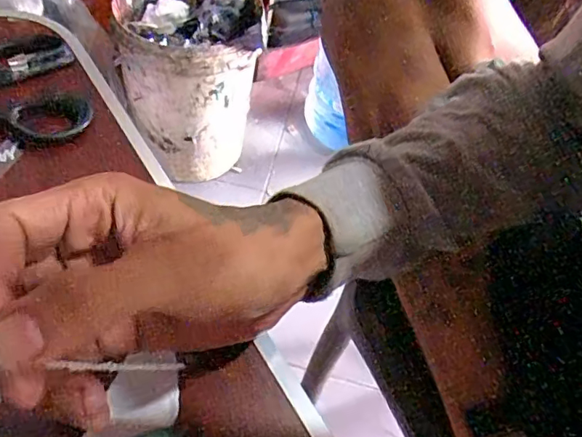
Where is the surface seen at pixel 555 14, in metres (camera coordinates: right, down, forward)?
(0.719, -0.562, 1.512)

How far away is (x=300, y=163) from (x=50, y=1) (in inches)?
25.84

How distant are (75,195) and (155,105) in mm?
891

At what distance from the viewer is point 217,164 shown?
3.874 ft

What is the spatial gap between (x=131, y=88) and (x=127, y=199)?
35.13 inches

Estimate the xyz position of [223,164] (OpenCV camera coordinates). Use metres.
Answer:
(-0.160, -0.126, 1.203)

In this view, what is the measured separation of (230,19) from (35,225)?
37.76 inches

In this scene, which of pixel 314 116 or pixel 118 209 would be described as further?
pixel 314 116

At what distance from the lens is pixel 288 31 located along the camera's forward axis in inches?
52.52

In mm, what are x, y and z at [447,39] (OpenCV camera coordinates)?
(116, -135, 406)

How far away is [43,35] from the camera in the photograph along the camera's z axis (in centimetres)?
37.1

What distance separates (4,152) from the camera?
12.16 inches

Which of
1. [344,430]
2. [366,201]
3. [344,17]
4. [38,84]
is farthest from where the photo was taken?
[344,430]

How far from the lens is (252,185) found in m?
1.272

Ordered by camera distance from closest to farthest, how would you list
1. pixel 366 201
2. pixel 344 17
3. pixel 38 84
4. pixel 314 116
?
pixel 366 201 → pixel 38 84 → pixel 344 17 → pixel 314 116

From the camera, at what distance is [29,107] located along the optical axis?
1.109 ft

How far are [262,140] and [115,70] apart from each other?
457 mm

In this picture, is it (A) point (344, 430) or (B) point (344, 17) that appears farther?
(A) point (344, 430)

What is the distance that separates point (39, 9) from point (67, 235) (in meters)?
0.911

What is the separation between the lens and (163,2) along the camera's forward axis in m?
0.991

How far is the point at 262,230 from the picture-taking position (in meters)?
0.211

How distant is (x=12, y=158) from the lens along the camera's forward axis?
12.30 inches

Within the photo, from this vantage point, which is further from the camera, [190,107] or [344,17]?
[190,107]
